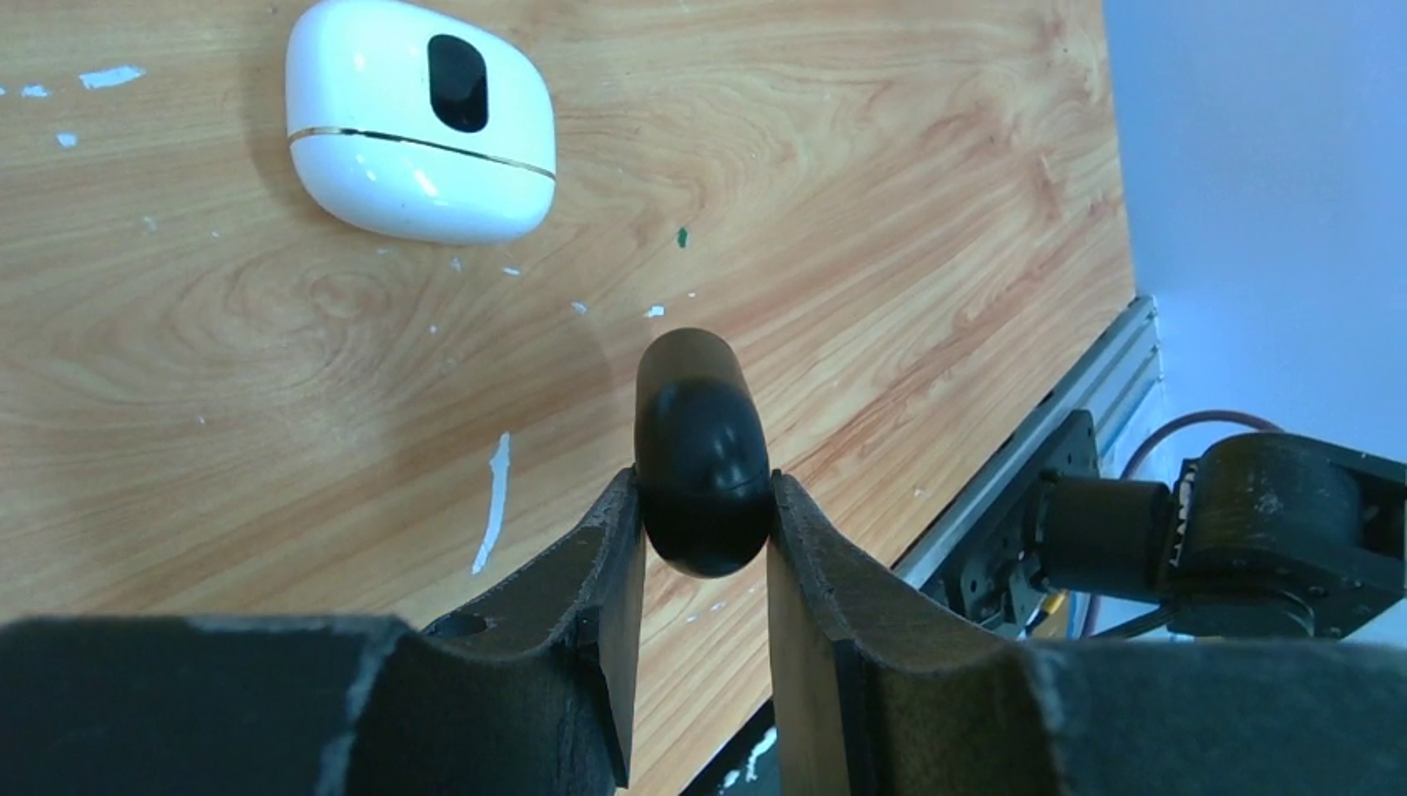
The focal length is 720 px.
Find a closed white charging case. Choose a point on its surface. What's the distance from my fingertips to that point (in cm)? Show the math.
Where the fingertips would meet: at (709, 489), depth ≈ 14.9 cm
Closed white charging case: at (418, 121), depth ≈ 13.5 cm
Forward = object depth − fingertip depth = 13.5 − 14.9 = -1.4 cm
Right of the fingertips ≈ -5.5 cm
Down from the fingertips ≈ -7.1 cm
Distance = √(forward² + right² + down²) = √((-1.4)² + (-5.5)² + (-7.1)²) = 9.1 cm
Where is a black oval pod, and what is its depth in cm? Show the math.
Location: (697, 423)
Opposite edges: (635, 462), (765, 444)
Size in pixels = √((765 − 635)² + (462 − 444)²) = 131 px
Actual size ≈ 2.3 cm
Distance = focal length × actual size ÷ size in pixels = 720 × 2.3 ÷ 131 = 12.6 cm
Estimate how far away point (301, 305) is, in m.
0.14
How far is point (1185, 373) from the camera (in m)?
0.61
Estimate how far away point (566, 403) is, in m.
0.19
